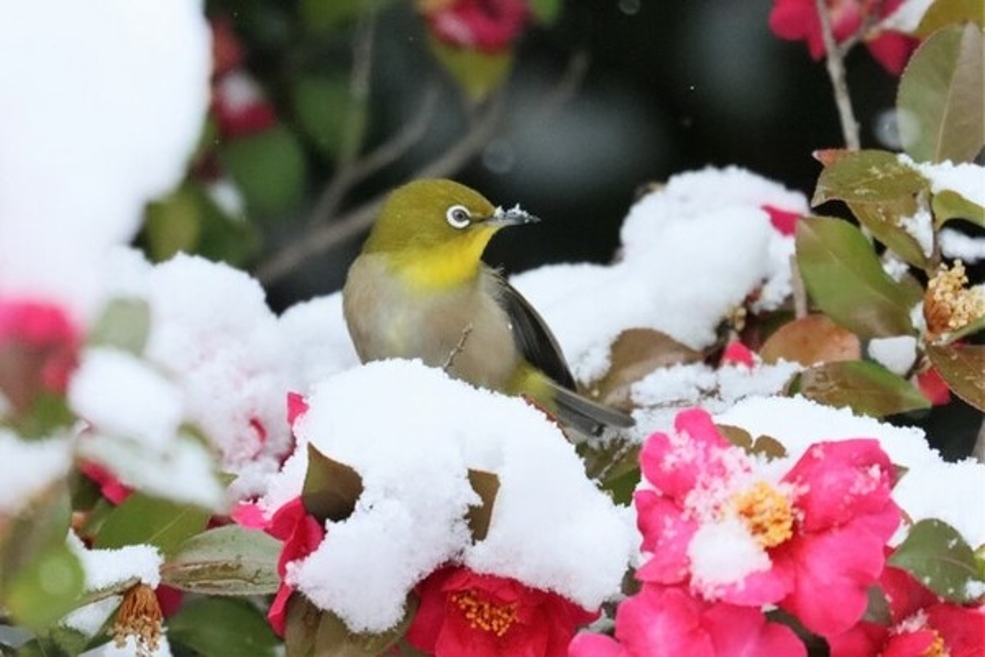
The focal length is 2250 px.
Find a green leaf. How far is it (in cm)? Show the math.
Position in the image: (861, 388)
Edges: (798, 378), (930, 403)
Size in the image = sqrt((930 - 798)^2 + (403 - 378)^2) = 134 px
Real size: about 3.3 cm
Distance = focal length * real size / size in the image = 2250 * 3.3 / 134 = 55.4 cm
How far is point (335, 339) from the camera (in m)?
0.687
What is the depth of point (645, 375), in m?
0.623
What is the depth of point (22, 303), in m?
0.593
